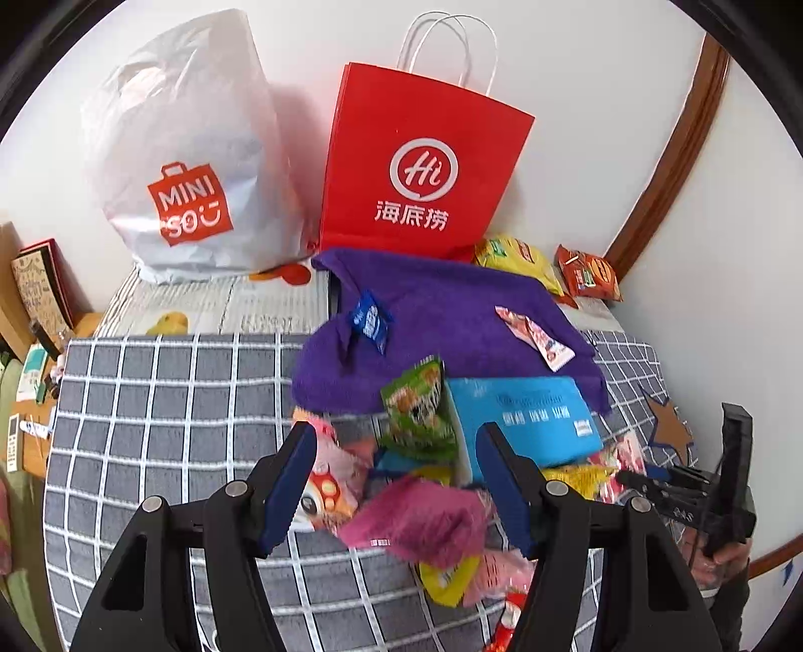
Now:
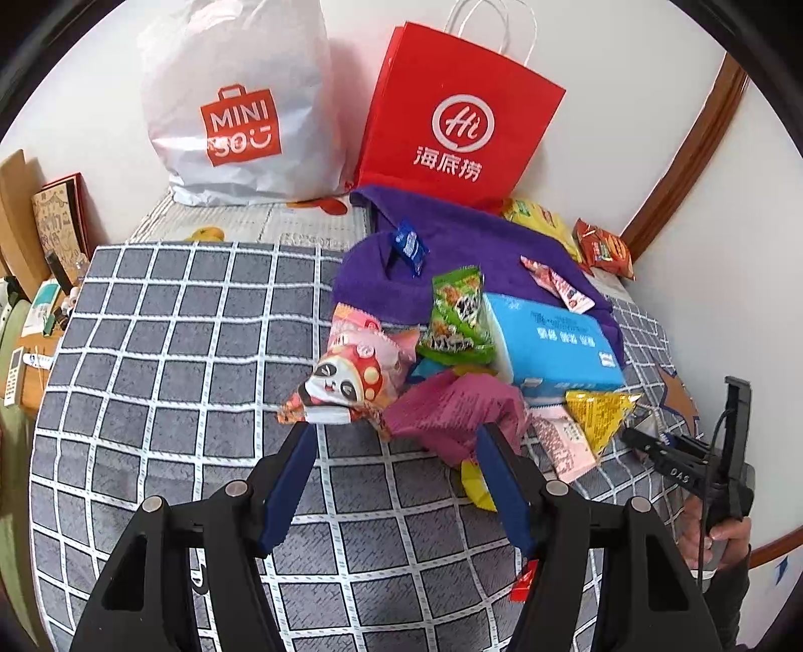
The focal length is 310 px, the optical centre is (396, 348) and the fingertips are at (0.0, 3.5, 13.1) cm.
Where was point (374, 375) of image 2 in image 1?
[332, 488]
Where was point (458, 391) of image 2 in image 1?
[411, 506]
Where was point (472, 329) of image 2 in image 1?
[429, 431]
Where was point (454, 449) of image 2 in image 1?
[410, 554]
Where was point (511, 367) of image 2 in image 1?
[470, 466]
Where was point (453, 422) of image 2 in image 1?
[404, 537]
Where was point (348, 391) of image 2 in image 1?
[308, 504]
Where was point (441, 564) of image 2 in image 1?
[407, 642]
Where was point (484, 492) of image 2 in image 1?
[441, 589]
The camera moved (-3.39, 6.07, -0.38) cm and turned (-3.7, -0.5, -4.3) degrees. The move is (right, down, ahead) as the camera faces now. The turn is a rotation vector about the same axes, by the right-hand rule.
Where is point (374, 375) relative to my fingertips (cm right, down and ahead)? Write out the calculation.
Match in image 1: (332, 488)
Lens distortion: too large to triangulate
Estimated depth ~ 19.6 cm
Right of the camera = (x - centre x) * depth / focal length = (374 - 396) * 19.6 / 310 = -1.4 cm
Down from the camera = (y - centre y) * depth / focal length = (375 - 348) * 19.6 / 310 = 1.7 cm
Offset = (right, down, depth) - fingertips = (-1.4, 1.7, 19.6) - (0.0, 3.5, 13.1) = (-1.4, -1.8, 6.5) cm
Between the fingers? no
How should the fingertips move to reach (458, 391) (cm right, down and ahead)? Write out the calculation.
Match in image 1: (411, 506)
Lens distortion: too large to triangulate
Estimated depth ~ 18.3 cm
Right of the camera ~ 3.8 cm
Down from the camera ~ 2.6 cm
Offset = (right, down, depth) - fingertips = (3.8, 2.6, 18.3) - (0.0, 3.5, 13.1) = (3.8, -0.9, 5.2) cm
Between the fingers? no
